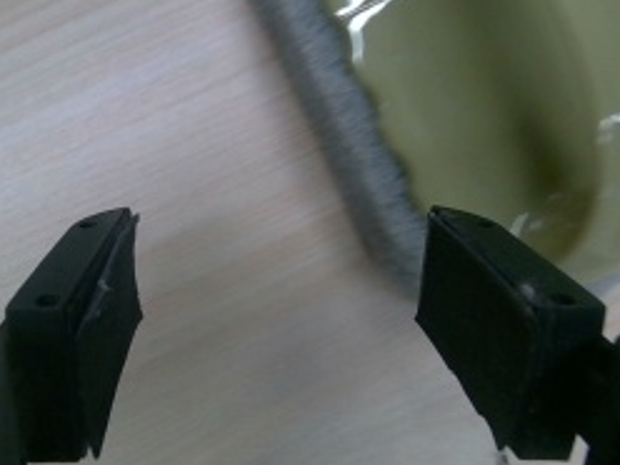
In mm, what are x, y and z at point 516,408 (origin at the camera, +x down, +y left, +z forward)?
(24, -28, 80)

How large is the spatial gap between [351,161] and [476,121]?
0.032 m

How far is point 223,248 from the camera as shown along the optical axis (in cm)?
14.3

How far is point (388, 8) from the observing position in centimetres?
13.1

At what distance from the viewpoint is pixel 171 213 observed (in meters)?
0.139

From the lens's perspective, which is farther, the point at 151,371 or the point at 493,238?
the point at 151,371

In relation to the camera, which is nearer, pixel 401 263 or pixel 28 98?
pixel 28 98

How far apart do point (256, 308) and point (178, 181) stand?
40 millimetres

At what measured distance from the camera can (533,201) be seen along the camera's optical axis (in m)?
0.137

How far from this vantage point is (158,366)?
13.9cm

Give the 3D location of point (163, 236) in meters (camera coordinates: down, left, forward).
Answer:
(0.001, 0.038, 0.139)

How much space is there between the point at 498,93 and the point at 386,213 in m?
0.040

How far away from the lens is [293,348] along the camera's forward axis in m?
0.149

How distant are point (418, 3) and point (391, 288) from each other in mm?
74

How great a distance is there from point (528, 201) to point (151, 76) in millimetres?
98

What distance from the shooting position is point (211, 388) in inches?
5.64

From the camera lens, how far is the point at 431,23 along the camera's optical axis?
13.4 centimetres

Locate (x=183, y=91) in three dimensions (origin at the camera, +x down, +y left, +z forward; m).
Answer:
(-0.038, 0.034, 0.140)

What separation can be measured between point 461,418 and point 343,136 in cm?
8.8

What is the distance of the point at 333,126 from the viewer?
140 millimetres
